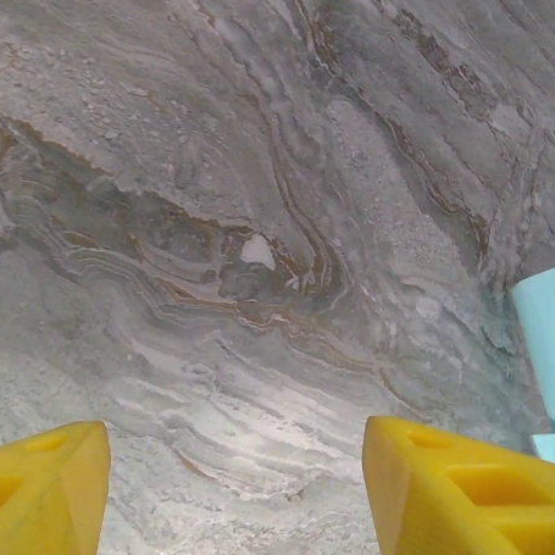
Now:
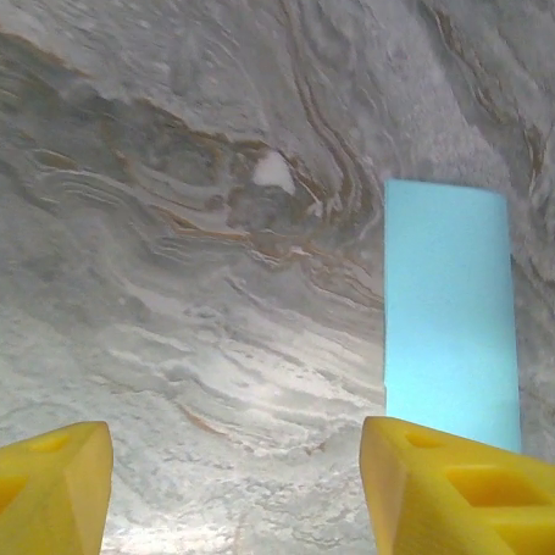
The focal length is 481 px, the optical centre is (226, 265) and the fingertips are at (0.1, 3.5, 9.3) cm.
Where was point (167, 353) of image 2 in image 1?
[166, 403]
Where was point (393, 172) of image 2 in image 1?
[358, 252]
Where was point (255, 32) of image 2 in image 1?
[243, 139]
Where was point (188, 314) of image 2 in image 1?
[184, 370]
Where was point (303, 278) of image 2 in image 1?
[282, 341]
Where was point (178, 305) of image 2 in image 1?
[176, 362]
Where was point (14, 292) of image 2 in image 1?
[41, 347]
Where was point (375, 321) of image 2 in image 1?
[345, 380]
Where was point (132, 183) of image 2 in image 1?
[141, 259]
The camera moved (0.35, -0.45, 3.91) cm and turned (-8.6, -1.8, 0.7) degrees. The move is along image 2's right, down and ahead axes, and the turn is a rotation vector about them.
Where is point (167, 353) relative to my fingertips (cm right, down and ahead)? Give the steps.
Match in image 1: (166, 403)
Lens distortion: small
Without the rotation = (166, 403) rotated by (8.6, 1.8, -0.7) degrees = (184, 328)
Parallax in y = 328 - 353 = -25 px
Pixels from centre = 328 - 265 = 63 px
Depth = (focal length · move down - pixels from centre · move ahead) / parallax = (481 · (-0.45) - 63 · 3.91) / (-25) = (-216.45 - 246.33) / (-25) = -462.78 / (-25) = 18.5 cm
Right of the camera = (x - centre x) · depth / focal length = (167 - 226) · 18.5 / 481 = -2.3 cm
Down from the camera = (y - centre y) · depth / focal length = (353 - 265) · 18.5 / 481 = 3.4 cm
Offset = (right, down, depth) - fingertips = (-2.3, 3.4, 18.5) - (0.1, 3.5, 9.3) = (-2.4, -0.1, 9.2) cm
If I closed now, would that point be between the fingertips? no
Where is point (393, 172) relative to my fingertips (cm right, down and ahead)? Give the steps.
Match in image 1: (358, 252)
Lens distortion: small
Without the rotation = (358, 252) rotated by (8.6, 1.8, -0.7) degrees = (376, 177)
Parallax in x = 376 - 393 = -17 px
Pixels from centre = 376 - 226 = 150 px
Depth = (focal length · move right - pixels from centre · move ahead) / parallax = (481 · 0.35 - 150 · 3.91) / (-17) = (168.35 - 586.5) / (-17) = -418.15 / (-17) = 24.6 cm
Right of the camera = (x - centre x) · depth / focal length = (393 - 226) · 24.6 / 481 = 8.5 cm
Down from the camera = (y - centre y) · depth / focal length = (172 - 265) · 24.6 / 481 = -4.8 cm
Offset = (right, down, depth) - fingertips = (8.5, -4.8, 24.6) - (0.1, 3.5, 9.3) = (8.4, -8.3, 15.3) cm
If I closed now, would that point be between the fingertips? no
